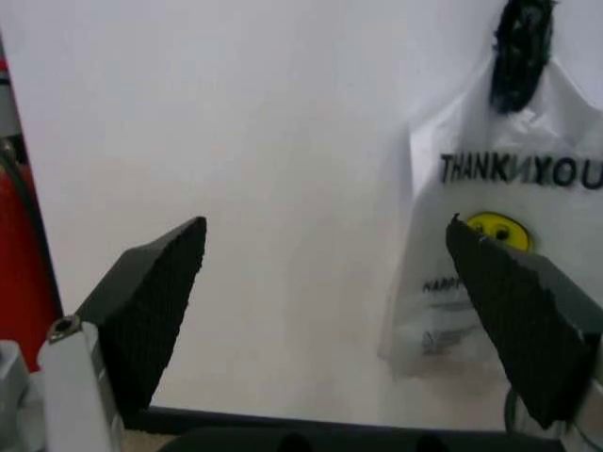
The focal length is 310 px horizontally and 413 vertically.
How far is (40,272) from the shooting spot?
0.60 m

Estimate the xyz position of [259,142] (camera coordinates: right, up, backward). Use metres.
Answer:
(-0.064, 0.100, -0.490)

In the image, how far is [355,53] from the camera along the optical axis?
17.62 inches

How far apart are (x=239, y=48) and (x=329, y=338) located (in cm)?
39.8

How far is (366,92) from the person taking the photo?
459mm

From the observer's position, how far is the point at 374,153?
18.89 inches

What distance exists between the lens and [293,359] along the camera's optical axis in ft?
1.91

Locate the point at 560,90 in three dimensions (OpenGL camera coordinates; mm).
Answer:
(346, 134, -404)

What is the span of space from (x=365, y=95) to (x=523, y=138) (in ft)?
0.74

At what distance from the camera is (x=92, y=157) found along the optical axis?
519 millimetres

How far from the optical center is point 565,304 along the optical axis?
7.7 cm

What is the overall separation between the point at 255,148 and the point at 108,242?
0.31m

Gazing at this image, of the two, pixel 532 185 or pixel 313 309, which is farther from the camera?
pixel 313 309

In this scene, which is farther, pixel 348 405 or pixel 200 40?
pixel 348 405

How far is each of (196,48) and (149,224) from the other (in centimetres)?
24.0

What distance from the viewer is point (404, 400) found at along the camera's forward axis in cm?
58.0

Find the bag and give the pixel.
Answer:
[490, 230]
